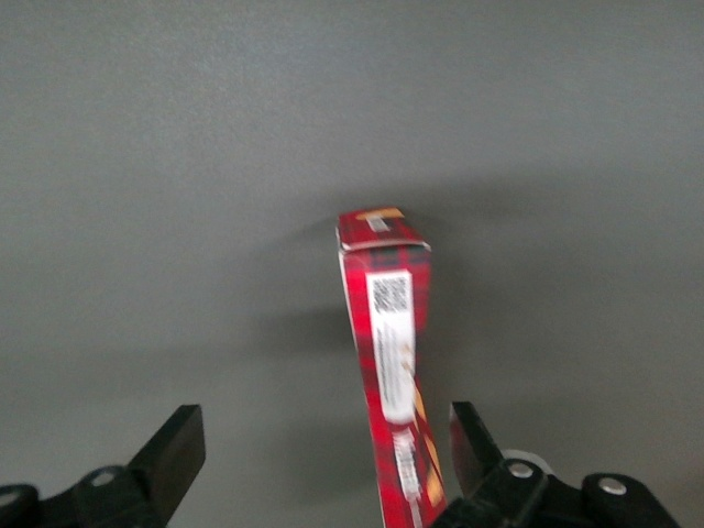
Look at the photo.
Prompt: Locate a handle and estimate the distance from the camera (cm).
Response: There isn't a handle in this view.

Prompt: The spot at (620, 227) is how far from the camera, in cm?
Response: about 29.8 cm

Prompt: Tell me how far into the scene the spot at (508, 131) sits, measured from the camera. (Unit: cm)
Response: about 27.6 cm

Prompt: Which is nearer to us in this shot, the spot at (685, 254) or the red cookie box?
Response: the red cookie box

